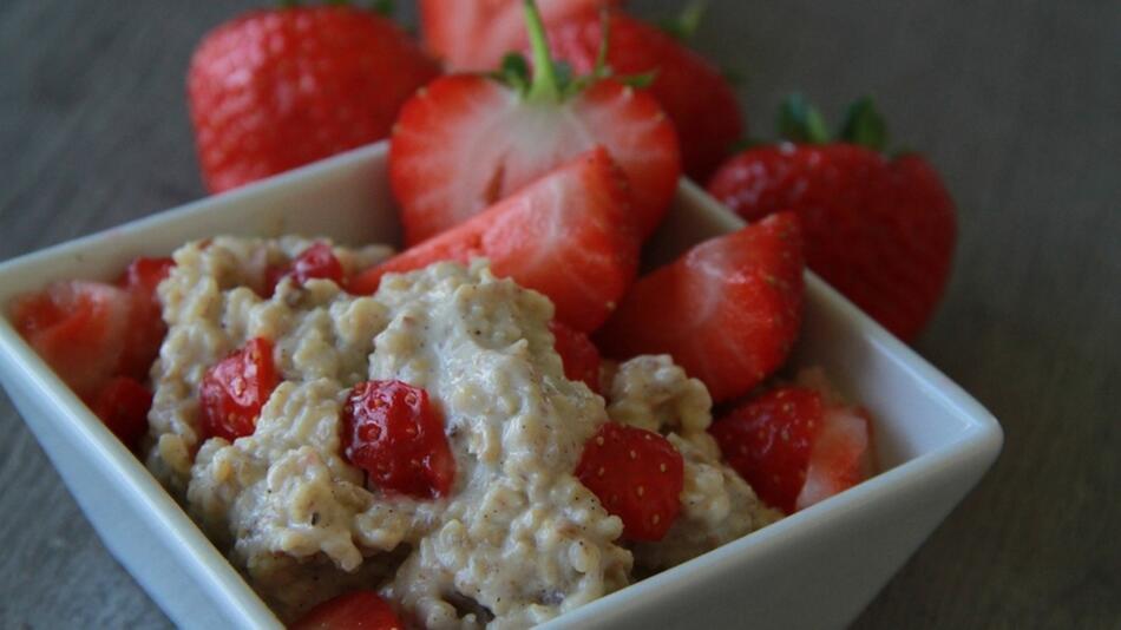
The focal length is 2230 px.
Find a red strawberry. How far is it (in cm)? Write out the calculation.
Position in the image: (546, 241)
Endpoints: (353, 279), (631, 229)
Apparent span = √((631 − 353)² + (279 − 229)²) = 282 px
Real span ≈ 3.4 cm
Distance from the camera = focal length × real span / apparent span = 2230 × 3.4 / 282 = 26.9 cm
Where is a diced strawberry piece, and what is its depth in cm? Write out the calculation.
Position in the image: (522, 148)
Endpoints: (389, 157), (675, 138)
Apparent span = √((675 − 389)² + (157 − 138)²) = 287 px
Real span ≈ 3.7 cm
Distance from the camera = focal length × real span / apparent span = 2230 × 3.7 / 287 = 28.7 cm
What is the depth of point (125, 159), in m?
0.348
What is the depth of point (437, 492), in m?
0.236
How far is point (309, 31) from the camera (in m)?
0.319
